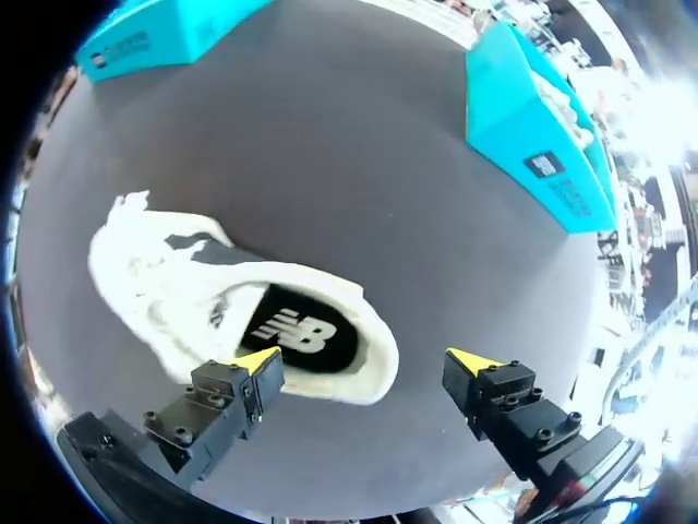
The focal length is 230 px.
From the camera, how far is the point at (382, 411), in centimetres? Its depth is about 23.1 cm.
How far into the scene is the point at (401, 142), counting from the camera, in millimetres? Looks like 236 mm.
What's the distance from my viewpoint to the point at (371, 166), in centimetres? It's roughly 22.5 cm from the lens.
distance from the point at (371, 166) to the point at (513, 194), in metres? Close to 0.239 m.
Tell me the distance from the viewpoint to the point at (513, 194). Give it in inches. 11.6 in from the camera.
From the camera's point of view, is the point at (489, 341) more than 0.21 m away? Yes
